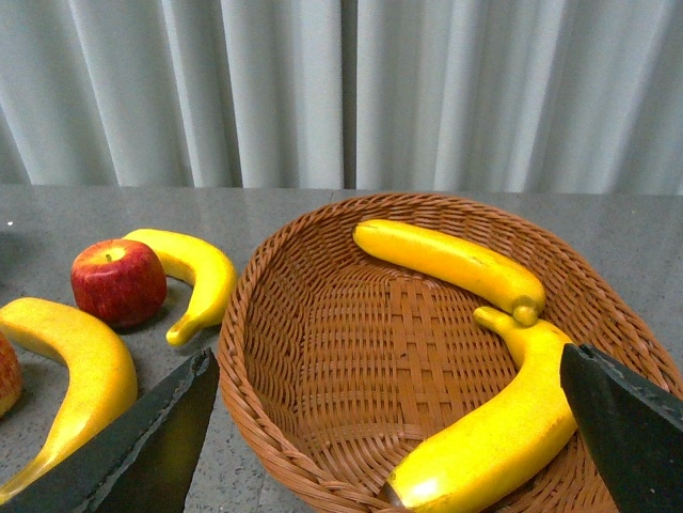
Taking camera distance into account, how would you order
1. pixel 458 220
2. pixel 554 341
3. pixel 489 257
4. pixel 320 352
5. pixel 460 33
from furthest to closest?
1. pixel 460 33
2. pixel 458 220
3. pixel 489 257
4. pixel 320 352
5. pixel 554 341

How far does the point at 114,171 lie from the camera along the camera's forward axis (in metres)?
0.70

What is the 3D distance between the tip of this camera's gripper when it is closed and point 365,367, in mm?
213

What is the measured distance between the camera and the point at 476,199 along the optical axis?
61.9cm

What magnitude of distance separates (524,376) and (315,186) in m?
0.48

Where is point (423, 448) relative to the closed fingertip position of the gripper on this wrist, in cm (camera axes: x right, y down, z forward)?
(3.3, 7.1, 11.2)

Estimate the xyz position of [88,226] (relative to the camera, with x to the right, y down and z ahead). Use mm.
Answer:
(-325, -46, 541)

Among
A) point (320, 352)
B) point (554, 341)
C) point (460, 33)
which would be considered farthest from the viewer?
point (460, 33)

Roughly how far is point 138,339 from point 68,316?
53mm

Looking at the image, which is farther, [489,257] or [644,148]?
[644,148]

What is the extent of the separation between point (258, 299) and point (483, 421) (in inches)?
6.60

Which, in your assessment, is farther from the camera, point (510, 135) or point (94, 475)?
point (510, 135)

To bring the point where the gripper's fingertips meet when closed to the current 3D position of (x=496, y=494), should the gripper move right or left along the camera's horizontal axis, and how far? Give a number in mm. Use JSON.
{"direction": "right", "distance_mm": 66}

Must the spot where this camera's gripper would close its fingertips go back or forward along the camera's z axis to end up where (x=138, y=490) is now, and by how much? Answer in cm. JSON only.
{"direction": "back", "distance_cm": 3.2}

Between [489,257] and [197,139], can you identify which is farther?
[197,139]

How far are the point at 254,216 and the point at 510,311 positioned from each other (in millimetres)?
359

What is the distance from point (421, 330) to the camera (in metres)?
0.34

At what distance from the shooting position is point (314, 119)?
617 millimetres

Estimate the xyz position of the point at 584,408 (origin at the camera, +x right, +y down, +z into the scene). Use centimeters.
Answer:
(5.3, 3.2, 9.2)

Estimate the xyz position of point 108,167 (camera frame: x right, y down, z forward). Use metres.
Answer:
(-0.391, -0.158, 0.706)

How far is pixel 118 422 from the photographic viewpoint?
2.87 inches

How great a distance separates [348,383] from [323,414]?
0.03 metres

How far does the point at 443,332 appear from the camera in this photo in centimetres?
33.7

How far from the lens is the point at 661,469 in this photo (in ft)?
0.24

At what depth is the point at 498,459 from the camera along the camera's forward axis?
0.672 ft

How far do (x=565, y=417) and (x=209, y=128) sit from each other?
59.4cm

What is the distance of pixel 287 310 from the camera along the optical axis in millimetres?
338
